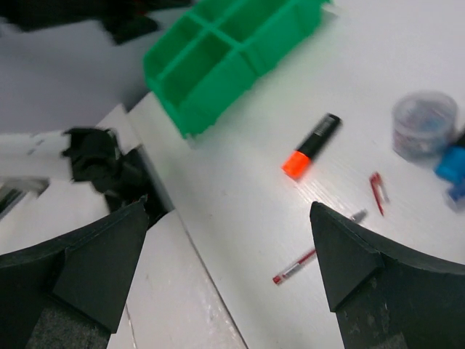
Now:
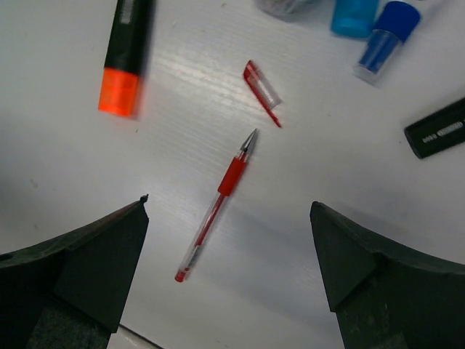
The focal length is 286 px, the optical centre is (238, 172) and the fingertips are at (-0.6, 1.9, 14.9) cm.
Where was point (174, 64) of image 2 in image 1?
[331, 163]
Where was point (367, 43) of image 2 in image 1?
[455, 184]
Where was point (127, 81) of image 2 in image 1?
[303, 161]
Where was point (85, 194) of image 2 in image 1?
[248, 210]
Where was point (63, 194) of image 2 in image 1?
[236, 205]
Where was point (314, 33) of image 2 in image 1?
[424, 172]
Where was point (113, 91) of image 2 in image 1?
[293, 162]
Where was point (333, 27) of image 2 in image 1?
[437, 171]
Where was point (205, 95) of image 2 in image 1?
[342, 183]
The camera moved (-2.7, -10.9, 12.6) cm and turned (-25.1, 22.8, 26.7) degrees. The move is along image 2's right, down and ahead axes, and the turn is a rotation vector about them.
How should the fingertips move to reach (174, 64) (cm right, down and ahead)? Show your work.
Match in image 1: (331, 163)
Lens distortion: small
With the camera's turn undone = (331, 163) rotated by (25.1, -22.8, -26.7) degrees = (174, 14)
Disparity in y = 14 - 64 = -50 px
Pixels from centre = 14 - 172 = -158 px
Depth = (focal length * move down - pixels from centre * move ahead) / disparity = (286 * (-10.9) - (-158) * 12.6) / (-50) = (-3117.4 - (-1990.8)) / (-50) = -1126.6 / (-50) = 22.5 cm
Right of the camera = (x - centre x) * depth / focal length = (174 - 238) * 22.5 / 286 = -5.0 cm
Down from the camera = (y - centre y) * depth / focal length = (64 - 172) * 22.5 / 286 = -8.5 cm
Offset = (right, down, depth) - fingertips = (-5.0, -8.5, 22.5) - (-0.6, 1.9, 14.9) = (-4.4, -10.4, 7.6) cm
If I closed now, would that point be between the fingertips? no
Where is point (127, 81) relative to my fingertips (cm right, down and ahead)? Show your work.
Match in image 1: (303, 161)
Lens distortion: small
With the camera's turn undone = (303, 161) rotated by (25.1, -22.8, -26.7) degrees = (145, 23)
Disparity in y = 23 - 81 = -58 px
Pixels from centre = 23 - 172 = -149 px
Depth = (focal length * move down - pixels from centre * move ahead) / disparity = (286 * (-10.9) - (-149) * 12.6) / (-58) = (-3117.4 - (-1877.4)) / (-58) = -1240 / (-58) = 21.4 cm
Right of the camera = (x - centre x) * depth / focal length = (127 - 238) * 21.4 / 286 = -8.3 cm
Down from the camera = (y - centre y) * depth / focal length = (81 - 172) * 21.4 / 286 = -6.8 cm
Offset = (right, down, depth) - fingertips = (-8.3, -6.8, 21.4) - (-0.6, 1.9, 14.9) = (-7.7, -8.7, 6.5) cm
If I closed now, would that point be between the fingertips? no
